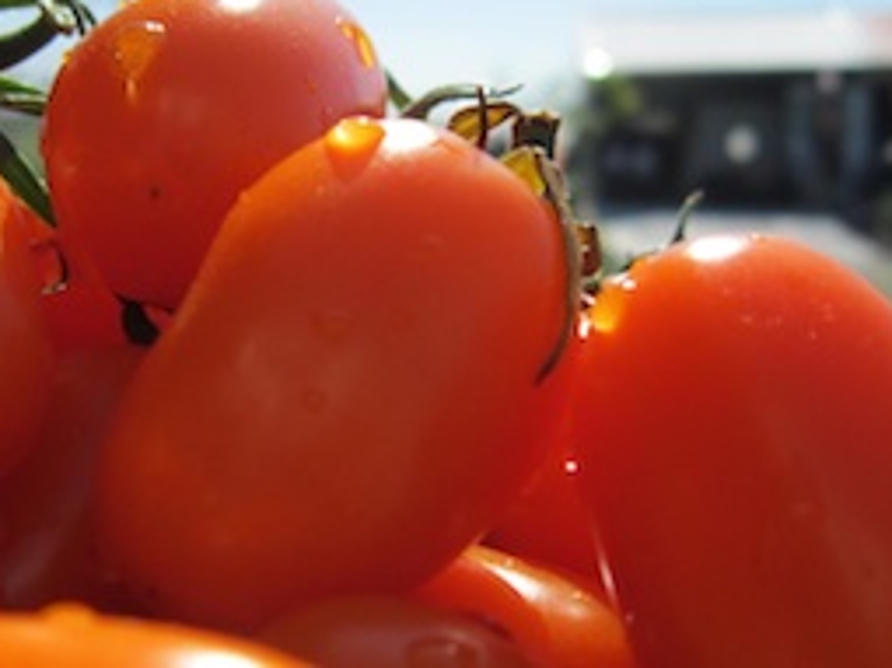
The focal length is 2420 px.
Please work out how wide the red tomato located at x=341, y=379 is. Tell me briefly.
Something like 0.027 metres.
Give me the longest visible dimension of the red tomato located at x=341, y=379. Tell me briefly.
Maybe 0.039 metres.
